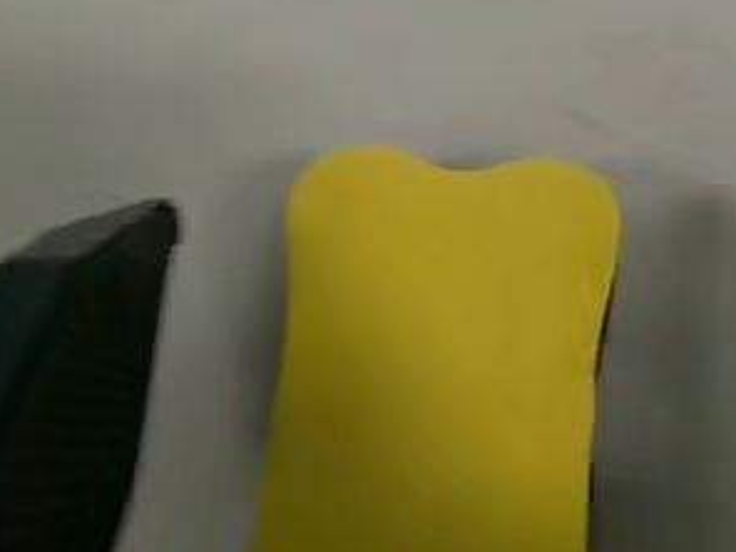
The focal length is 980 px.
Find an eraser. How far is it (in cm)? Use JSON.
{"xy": [438, 418], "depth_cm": 9.2}
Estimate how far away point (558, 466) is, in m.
0.090
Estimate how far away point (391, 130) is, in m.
0.123
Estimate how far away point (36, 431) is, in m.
0.067
